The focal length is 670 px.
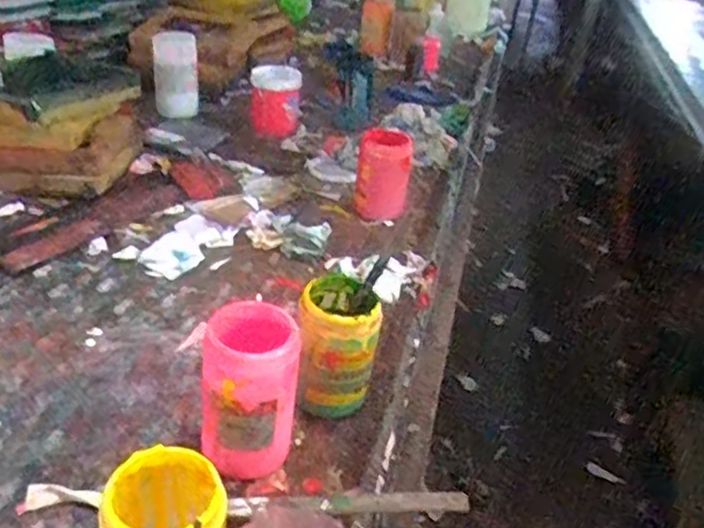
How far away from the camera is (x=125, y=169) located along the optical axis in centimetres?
131.4

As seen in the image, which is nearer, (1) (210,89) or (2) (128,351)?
(2) (128,351)

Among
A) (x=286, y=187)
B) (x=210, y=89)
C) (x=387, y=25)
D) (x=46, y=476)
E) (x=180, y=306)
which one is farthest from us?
(x=387, y=25)

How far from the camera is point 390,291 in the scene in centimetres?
103.2

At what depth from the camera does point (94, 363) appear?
33.11 inches

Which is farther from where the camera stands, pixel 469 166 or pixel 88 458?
pixel 469 166

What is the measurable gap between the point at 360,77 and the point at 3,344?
3.388ft

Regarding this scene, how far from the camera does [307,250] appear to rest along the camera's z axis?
109.8 centimetres

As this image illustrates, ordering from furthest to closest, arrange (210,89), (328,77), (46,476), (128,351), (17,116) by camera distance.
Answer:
1. (210,89)
2. (328,77)
3. (17,116)
4. (128,351)
5. (46,476)

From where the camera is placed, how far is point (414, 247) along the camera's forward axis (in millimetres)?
1198

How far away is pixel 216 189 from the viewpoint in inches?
47.86

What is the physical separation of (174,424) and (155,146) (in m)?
0.776

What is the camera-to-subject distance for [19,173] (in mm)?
1204

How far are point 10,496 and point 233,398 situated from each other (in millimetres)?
242

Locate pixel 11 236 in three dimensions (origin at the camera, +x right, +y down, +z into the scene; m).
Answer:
(-0.537, -0.042, 1.056)

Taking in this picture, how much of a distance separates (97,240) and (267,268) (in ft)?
0.920

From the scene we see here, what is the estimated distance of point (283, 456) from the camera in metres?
0.729

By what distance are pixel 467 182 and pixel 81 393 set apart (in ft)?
3.104

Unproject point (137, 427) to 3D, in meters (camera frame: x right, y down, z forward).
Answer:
(-0.243, 0.185, 0.761)

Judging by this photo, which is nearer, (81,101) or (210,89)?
(81,101)

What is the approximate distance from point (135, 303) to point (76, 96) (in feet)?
1.731

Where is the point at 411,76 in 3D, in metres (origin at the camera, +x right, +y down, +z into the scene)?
(0.192, -0.606, 2.171)

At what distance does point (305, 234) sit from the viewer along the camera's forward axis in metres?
1.100
